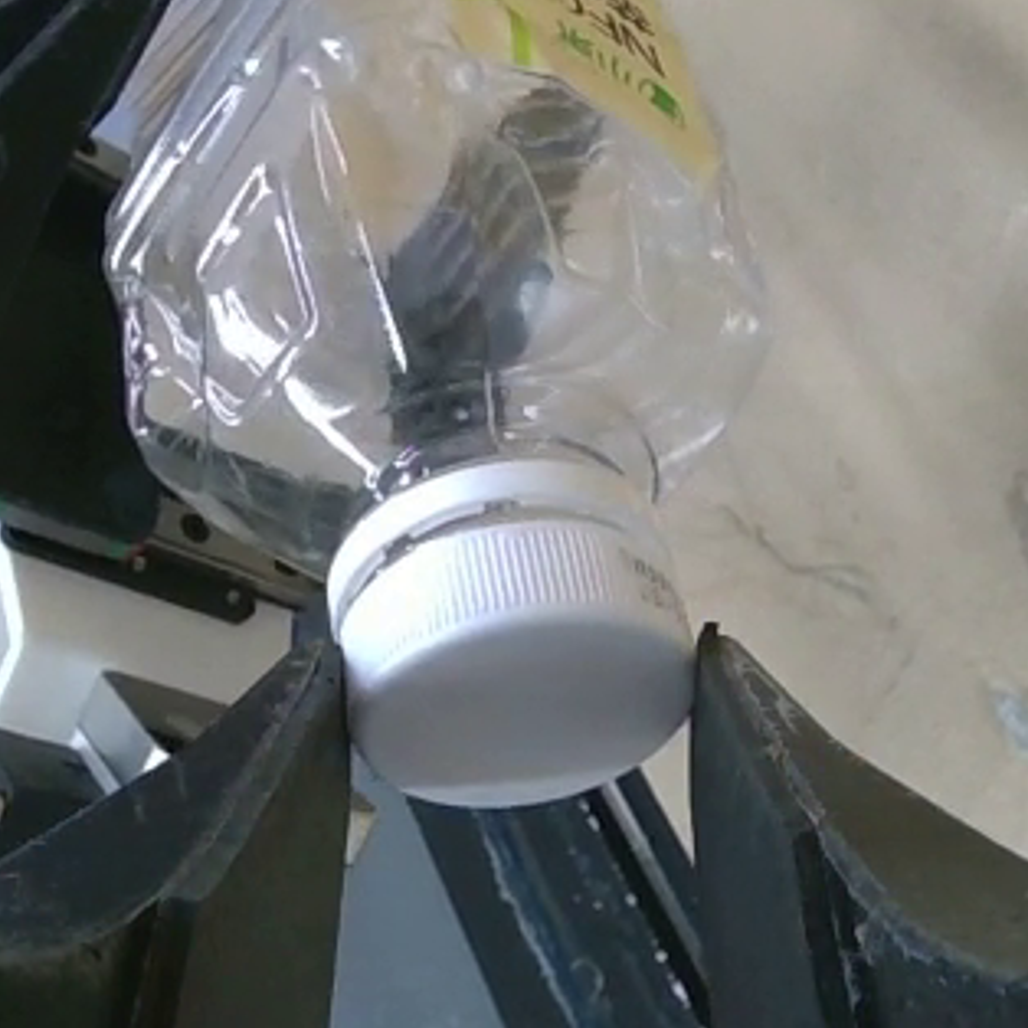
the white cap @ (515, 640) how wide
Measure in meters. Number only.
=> 0.036
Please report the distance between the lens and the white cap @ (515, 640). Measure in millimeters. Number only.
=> 135
